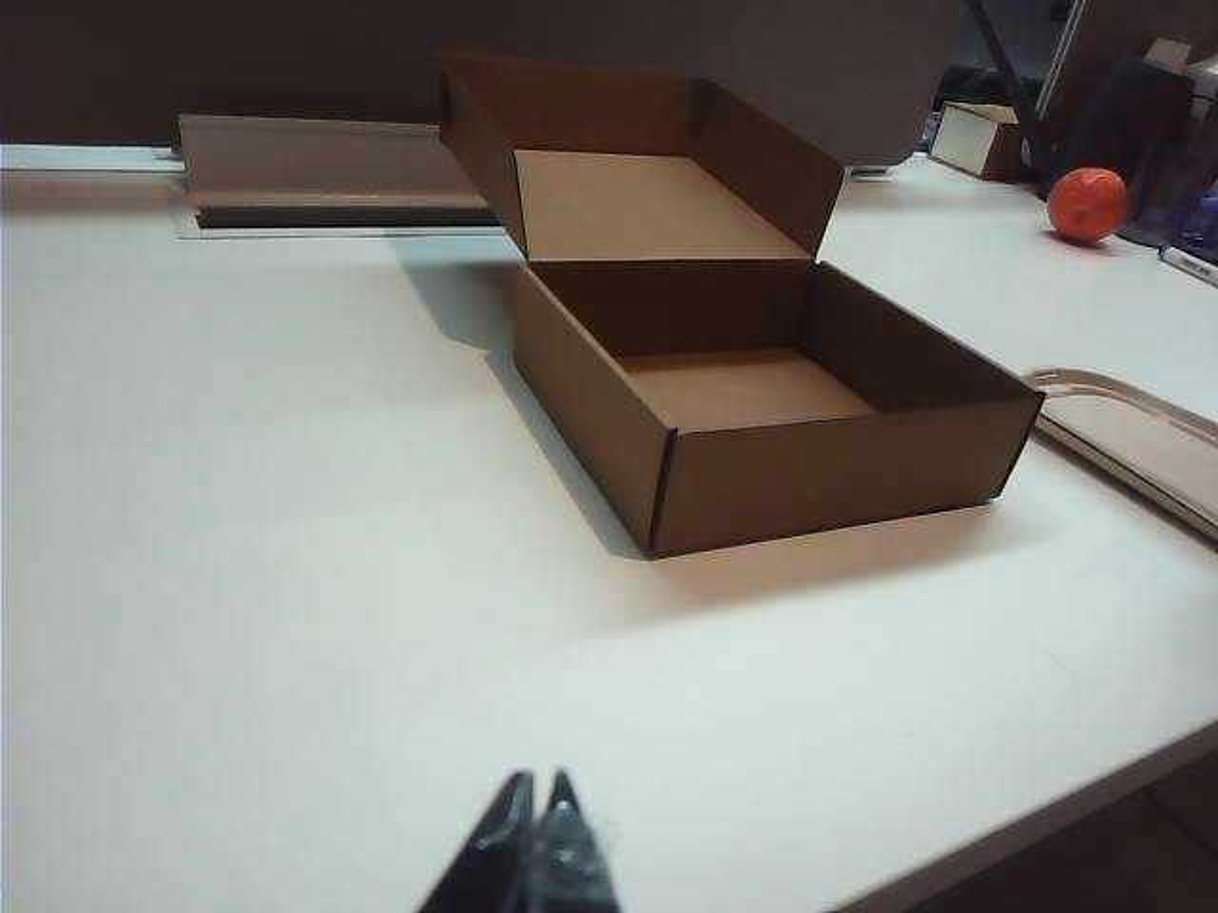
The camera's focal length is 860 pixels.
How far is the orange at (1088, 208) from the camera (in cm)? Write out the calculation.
Real size ≈ 8.0 cm
Opposite edges: (1088, 166), (1088, 244)
Size in the image = 244 - 166 = 78 px
Distance = focal length × real size / size in the image = 860 × 8.0 / 78 = 88.2 cm
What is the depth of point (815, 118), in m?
0.940
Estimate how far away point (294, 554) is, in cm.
34.0
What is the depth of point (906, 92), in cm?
98.1
